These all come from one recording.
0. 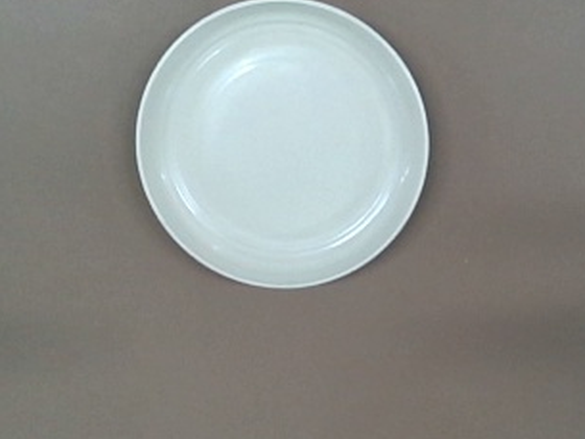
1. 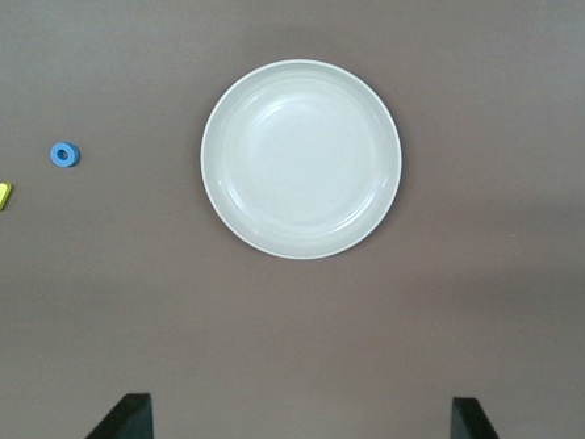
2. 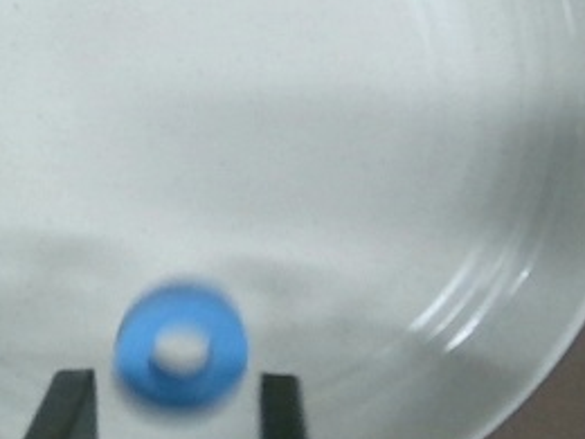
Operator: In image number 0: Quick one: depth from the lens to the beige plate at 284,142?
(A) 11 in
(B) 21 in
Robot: (B)
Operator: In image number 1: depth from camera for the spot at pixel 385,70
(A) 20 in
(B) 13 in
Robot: (A)
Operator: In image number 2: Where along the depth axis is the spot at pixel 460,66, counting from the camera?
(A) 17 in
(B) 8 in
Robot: (B)
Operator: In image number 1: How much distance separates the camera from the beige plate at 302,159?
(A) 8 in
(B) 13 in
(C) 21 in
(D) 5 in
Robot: (C)
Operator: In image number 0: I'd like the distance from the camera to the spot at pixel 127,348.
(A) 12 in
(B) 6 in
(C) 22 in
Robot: (C)
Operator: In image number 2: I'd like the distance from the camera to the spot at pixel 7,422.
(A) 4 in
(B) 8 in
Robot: (B)
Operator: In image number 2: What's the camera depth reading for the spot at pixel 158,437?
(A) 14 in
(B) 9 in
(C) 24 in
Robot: (B)
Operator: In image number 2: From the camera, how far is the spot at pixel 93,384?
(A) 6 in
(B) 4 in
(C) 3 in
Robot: (A)
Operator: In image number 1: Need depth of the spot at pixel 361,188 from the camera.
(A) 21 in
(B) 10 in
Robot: (A)
